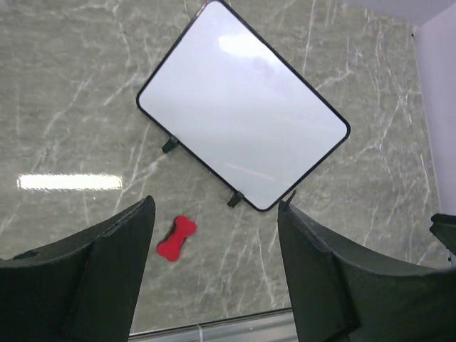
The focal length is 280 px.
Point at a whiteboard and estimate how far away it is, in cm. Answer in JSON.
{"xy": [222, 92], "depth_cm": 43.8}
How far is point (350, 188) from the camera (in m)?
0.615
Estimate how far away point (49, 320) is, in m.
0.066
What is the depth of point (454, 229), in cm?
32.8
